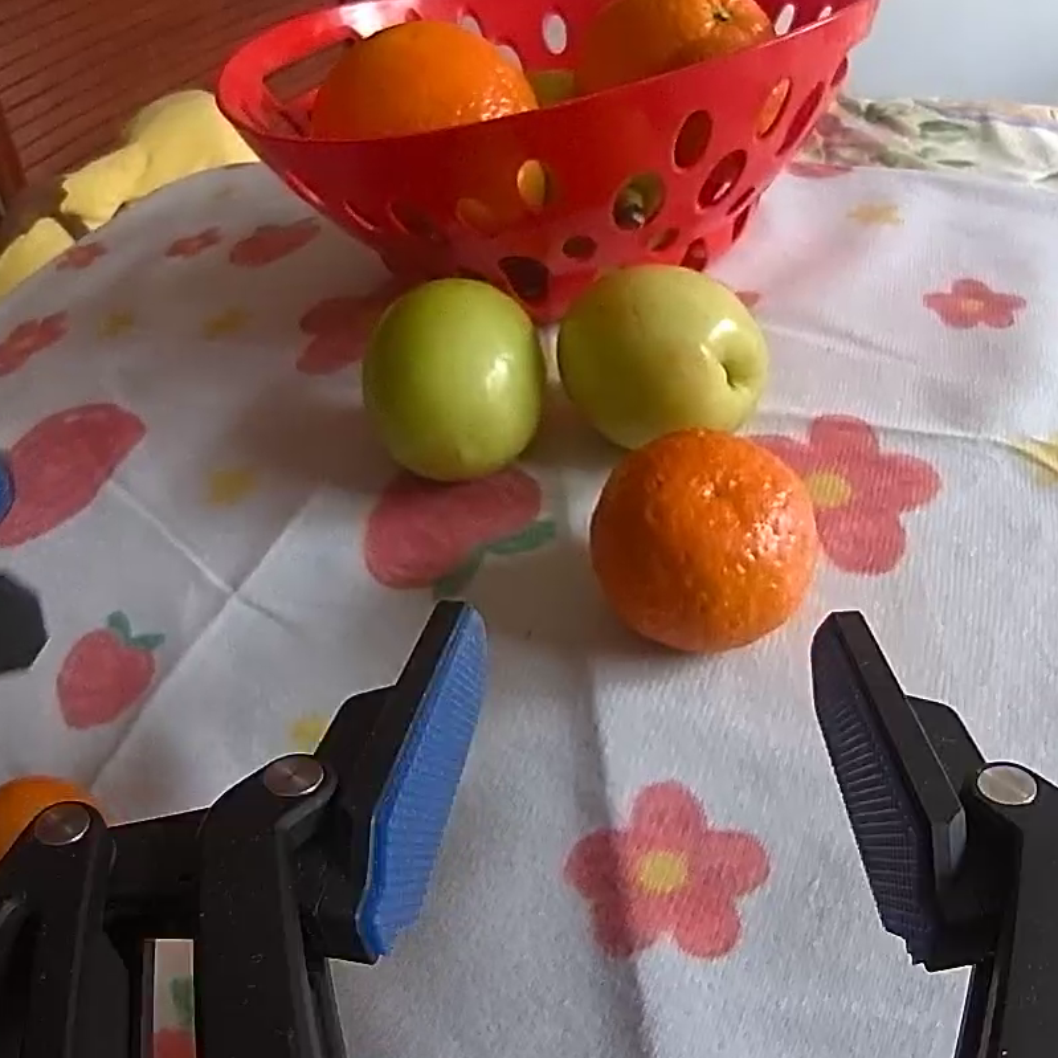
Interpolating halfway from the orange at (702,535) toward the yellow plush toy at (179,134), is the new point to the left or right of where you started?
Answer: left
Imagine walking toward the camera from a point far beyond both objects along its line of sight. Which would you reach first, the yellow plush toy at (179,134) or the orange at (702,535)?
Answer: the yellow plush toy
If this photo were rotated 90 degrees clockwise, would the green apple at (452,374) end up below or above the orange at (702,535)?
Answer: above
If the image is given a quarter turn counterclockwise, would the yellow plush toy at (179,134) end up below or above the green apple at (452,374)?
Answer: below
If a sensor reports each object's distance from the lens in meters, which reading would be higher, the orange at (702,535) or the yellow plush toy at (179,134)?
Answer: the yellow plush toy
